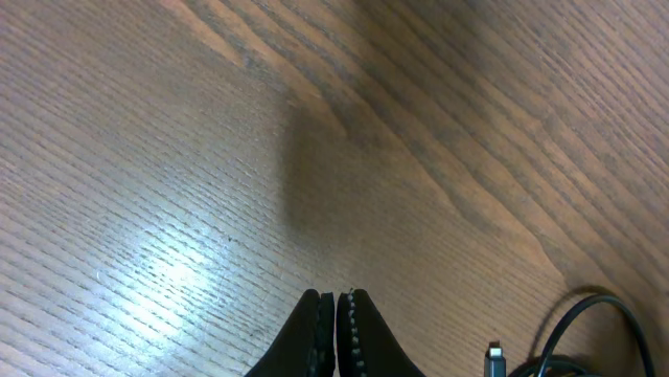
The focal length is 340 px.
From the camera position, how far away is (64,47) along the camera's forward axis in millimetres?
149

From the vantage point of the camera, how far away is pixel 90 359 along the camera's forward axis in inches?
6.40

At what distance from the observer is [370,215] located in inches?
7.11

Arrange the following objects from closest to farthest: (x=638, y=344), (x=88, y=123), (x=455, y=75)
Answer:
(x=88, y=123) → (x=455, y=75) → (x=638, y=344)

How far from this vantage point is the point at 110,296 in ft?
0.53

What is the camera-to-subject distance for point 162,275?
0.17 metres

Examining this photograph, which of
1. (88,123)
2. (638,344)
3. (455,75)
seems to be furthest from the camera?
(638,344)

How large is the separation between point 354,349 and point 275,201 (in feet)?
0.36

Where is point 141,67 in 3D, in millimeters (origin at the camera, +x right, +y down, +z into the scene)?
(-90, -56, 155)

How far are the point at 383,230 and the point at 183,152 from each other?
108mm

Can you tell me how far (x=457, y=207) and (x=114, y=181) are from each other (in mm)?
174

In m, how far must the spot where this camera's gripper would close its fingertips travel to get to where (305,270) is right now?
0.08

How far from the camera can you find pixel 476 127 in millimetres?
187

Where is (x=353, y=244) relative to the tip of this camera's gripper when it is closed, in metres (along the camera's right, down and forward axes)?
(0.010, -0.004, 0.085)

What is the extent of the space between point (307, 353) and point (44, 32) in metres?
0.18

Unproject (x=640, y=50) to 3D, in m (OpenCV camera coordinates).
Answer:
(0.180, -0.082, 0.200)

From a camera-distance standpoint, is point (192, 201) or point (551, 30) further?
point (551, 30)

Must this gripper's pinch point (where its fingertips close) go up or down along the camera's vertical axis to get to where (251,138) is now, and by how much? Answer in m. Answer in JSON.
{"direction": "up", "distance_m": 0.058}

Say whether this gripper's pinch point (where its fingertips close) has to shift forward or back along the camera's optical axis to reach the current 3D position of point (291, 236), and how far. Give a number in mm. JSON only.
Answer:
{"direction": "forward", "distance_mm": 79}

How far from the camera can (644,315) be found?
0.22 metres

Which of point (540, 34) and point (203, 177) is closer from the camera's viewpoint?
point (203, 177)

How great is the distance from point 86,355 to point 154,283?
4.7cm

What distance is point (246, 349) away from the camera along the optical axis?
0.576 feet

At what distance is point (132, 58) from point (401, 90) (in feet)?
0.43

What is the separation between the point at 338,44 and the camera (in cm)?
17.0

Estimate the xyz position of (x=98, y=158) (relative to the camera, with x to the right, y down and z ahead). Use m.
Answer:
(-0.110, -0.014, 0.155)

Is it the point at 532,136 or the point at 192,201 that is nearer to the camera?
the point at 192,201
